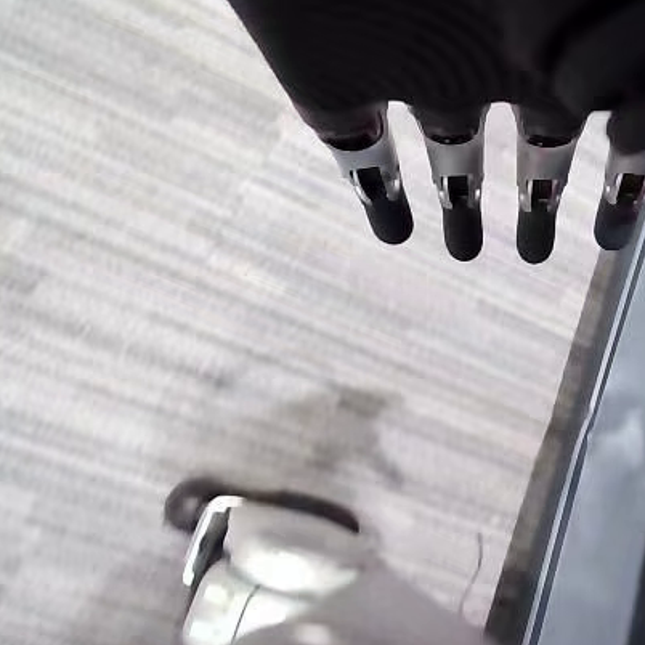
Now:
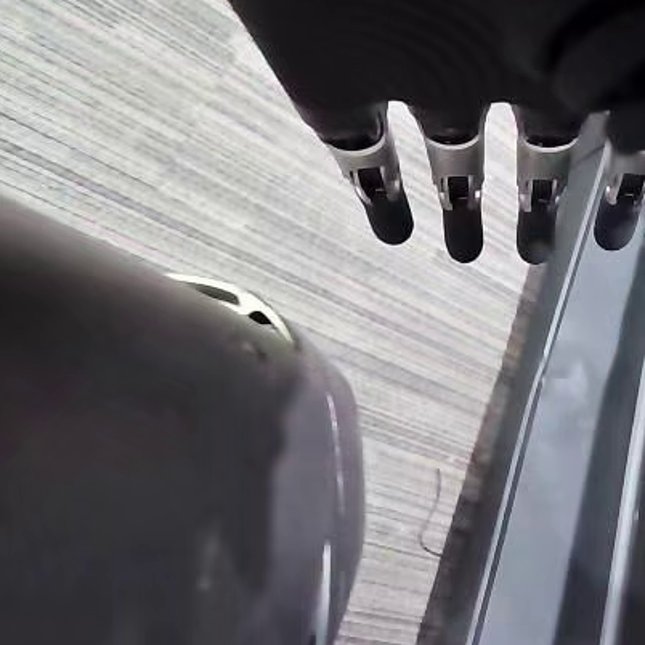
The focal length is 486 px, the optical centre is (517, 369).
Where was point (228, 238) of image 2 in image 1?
[269, 303]
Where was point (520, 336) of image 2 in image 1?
[573, 384]
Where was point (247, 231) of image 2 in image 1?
[288, 296]
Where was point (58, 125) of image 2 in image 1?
[119, 213]
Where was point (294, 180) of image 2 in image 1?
[333, 242]
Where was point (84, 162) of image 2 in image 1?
[140, 244]
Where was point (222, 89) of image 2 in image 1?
[268, 165]
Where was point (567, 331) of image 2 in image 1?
[614, 377]
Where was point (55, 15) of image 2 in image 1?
[120, 115]
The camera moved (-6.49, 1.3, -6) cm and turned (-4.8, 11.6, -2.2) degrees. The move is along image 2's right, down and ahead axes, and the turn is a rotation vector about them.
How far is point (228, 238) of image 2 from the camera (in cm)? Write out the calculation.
Match in image 1: (269, 303)
Lens distortion: small
Corrected for the turn = (269, 303) rotated by (4.8, -11.6, 2.2) degrees = (127, 235)
Parallax in x = 127 - 228 = -101 px
Pixels from centre = 127 - 517 = -390 px
Depth = (focal length * move right - pixels from centre * move ahead) / parallax = (486 * (-6.49) - (-390) * (-6)) / (-101) = (-3154.14 - 2340) / (-101) = -5494.14 / (-101) = 54.4 cm
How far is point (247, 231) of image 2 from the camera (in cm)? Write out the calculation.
Match in image 1: (288, 296)
Lens distortion: small
Corrected for the turn = (288, 296) rotated by (4.8, -11.6, 2.2) degrees = (151, 229)
Parallax in x = 151 - 247 = -96 px
Pixels from centre = 151 - 517 = -366 px
Depth = (focal length * move right - pixels from centre * move ahead) / parallax = (486 * (-6.49) - (-366) * (-6)) / (-96) = (-3154.14 - 2196) / (-96) = -5350.14 / (-96) = 55.7 cm
